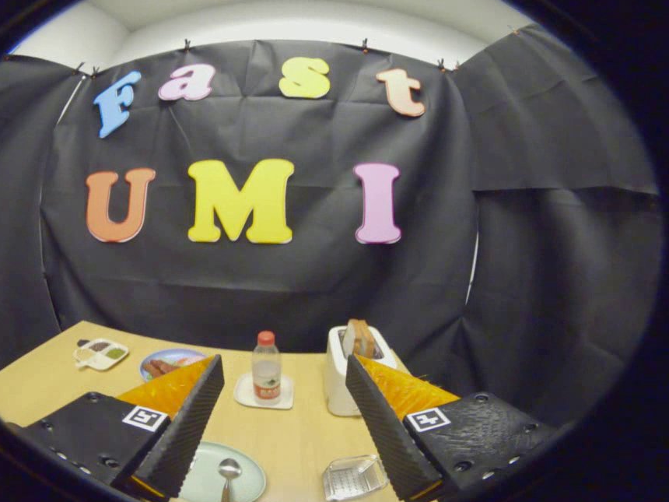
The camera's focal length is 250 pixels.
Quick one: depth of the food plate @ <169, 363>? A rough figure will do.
It's about 49 cm away.
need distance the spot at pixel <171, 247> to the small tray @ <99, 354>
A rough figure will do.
I'd say 49 cm.
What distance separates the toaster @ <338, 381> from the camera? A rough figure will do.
The camera is 41 cm from the toaster @ <338, 381>.
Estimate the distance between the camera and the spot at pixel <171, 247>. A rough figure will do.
Estimated at 71 cm.
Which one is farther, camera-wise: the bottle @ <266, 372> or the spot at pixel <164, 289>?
The spot at pixel <164, 289>, I'd say.
